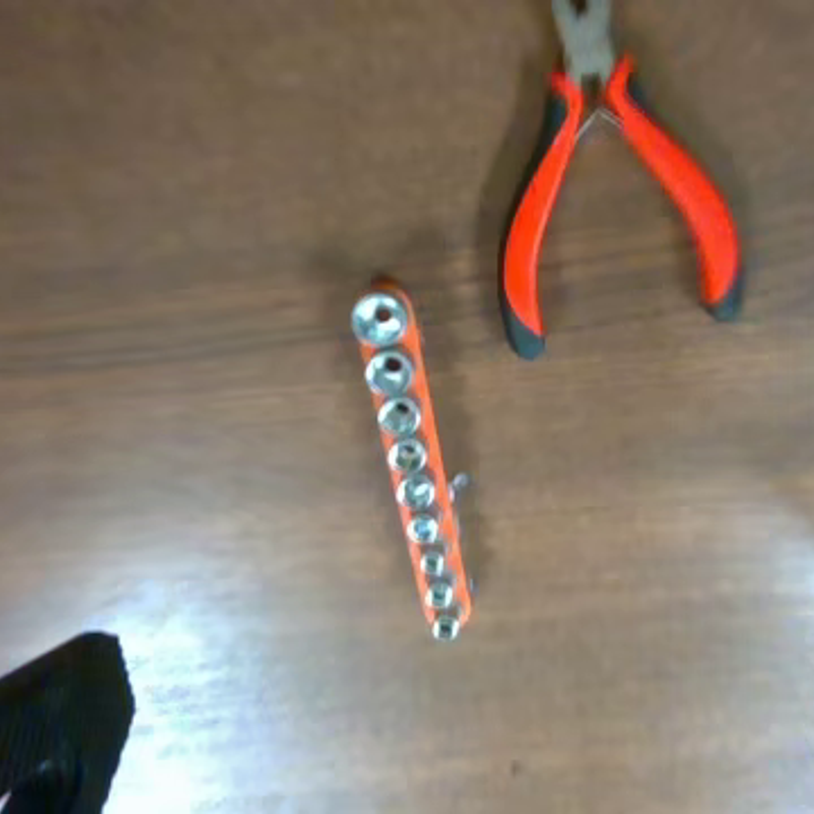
Question: From the tips of the fingers, how far forward along the approach axis is the orange socket strip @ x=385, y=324 (centimeters)?
Answer: 13.7 cm

Question: How much do the fingers need to go left or right to get in line with the orange socket strip (centimeters)?
Answer: 2.8 cm left

